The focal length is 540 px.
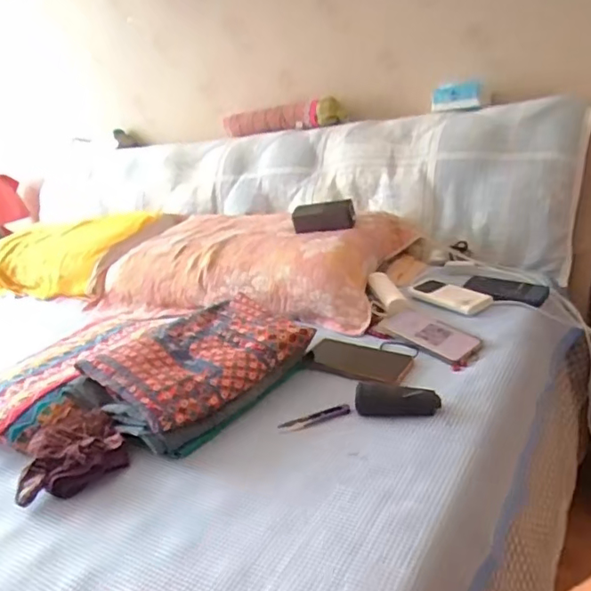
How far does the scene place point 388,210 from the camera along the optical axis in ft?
4.173

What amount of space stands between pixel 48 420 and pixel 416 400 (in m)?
0.509

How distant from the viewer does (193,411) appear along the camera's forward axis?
2.315ft

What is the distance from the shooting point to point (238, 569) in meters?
0.537

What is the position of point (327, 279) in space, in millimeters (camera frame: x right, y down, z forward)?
(60, -29, 1006)

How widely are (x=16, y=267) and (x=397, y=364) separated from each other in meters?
1.146

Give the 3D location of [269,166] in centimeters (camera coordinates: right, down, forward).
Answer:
(-7.0, -34.5, 145.6)

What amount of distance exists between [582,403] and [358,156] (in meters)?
0.740

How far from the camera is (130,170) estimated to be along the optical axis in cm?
177.8

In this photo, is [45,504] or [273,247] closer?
[45,504]

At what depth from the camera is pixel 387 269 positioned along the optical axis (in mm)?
1183

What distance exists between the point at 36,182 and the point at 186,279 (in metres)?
1.629

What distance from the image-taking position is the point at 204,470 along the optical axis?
2.205ft

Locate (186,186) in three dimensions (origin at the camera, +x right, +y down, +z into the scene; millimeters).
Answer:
(-325, -325, 1620)

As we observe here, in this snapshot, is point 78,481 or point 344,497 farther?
point 78,481

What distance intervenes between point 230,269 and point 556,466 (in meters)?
0.727

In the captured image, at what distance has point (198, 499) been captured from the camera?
631mm

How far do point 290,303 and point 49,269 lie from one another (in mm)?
779

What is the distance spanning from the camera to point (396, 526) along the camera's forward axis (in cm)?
57.0

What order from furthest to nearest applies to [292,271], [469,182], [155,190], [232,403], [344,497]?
[155,190], [469,182], [292,271], [232,403], [344,497]

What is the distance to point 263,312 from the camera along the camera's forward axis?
90.5 cm

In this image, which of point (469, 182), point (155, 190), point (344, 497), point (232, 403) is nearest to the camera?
point (344, 497)

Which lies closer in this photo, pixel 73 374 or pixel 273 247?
pixel 73 374
